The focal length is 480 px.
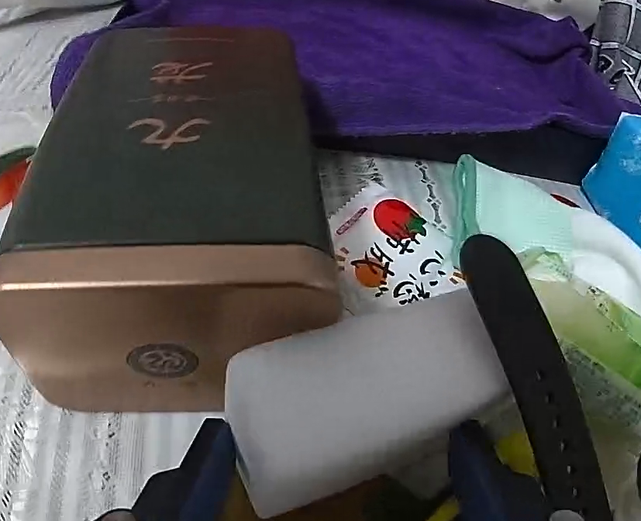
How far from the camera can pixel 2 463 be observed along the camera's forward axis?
0.359ft

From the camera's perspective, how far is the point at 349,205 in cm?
20.0

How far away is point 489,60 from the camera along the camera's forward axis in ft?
1.074

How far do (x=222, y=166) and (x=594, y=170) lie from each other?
0.216m

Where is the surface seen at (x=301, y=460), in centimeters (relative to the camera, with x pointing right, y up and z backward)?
(-0.4, -4.2, -9.4)

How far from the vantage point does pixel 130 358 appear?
10.5cm

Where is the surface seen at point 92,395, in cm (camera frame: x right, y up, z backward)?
(-6.3, -3.6, -11.7)

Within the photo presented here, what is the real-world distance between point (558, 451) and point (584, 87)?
1.034 ft

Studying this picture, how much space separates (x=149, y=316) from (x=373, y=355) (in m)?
0.050

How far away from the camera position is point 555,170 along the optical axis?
0.787 feet

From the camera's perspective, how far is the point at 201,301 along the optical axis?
9.4cm

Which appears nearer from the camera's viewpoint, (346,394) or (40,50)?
(346,394)

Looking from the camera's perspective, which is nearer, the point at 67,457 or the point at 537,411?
the point at 537,411

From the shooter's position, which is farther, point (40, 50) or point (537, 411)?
point (40, 50)

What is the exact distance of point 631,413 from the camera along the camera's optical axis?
116 mm

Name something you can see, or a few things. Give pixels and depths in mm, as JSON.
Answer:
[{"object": "black strap", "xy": [535, 358], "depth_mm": 95}, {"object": "purple towel", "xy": [411, 56], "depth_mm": 303}, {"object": "dark box", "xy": [163, 251], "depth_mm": 92}]

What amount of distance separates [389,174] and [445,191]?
0.028 m

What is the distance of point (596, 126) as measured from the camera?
0.209 metres
